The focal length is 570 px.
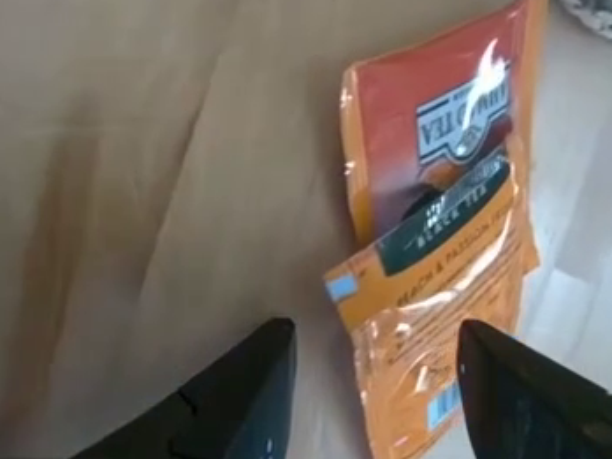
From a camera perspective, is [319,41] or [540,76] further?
[540,76]

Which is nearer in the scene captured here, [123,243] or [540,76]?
[123,243]

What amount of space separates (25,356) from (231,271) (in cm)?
3.0

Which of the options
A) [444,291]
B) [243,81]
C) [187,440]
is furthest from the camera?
[444,291]

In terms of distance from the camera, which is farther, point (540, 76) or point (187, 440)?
point (540, 76)

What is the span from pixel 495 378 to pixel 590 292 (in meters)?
0.137

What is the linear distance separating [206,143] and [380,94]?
34mm

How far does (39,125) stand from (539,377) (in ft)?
0.234

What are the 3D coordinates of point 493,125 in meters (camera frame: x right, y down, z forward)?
(0.041, -0.023, 0.125)

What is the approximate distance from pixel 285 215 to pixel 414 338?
0.047 meters

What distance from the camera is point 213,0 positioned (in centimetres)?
7.7

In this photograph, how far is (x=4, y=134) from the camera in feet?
0.210

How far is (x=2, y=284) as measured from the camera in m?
0.068

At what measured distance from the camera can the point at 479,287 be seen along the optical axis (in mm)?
136

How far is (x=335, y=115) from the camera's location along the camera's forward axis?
0.319ft

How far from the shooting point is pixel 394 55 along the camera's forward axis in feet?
0.330

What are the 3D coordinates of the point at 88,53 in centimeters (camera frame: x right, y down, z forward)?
(-2.5, -2.0, 6.8)

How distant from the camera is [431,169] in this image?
114 millimetres

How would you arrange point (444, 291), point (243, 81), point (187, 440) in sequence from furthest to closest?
point (444, 291), point (243, 81), point (187, 440)

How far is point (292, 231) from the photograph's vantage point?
0.095m

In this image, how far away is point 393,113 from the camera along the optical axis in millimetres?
103

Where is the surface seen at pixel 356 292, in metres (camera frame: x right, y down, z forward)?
(0.009, 0.012, 0.107)

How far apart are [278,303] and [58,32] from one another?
2.04 inches
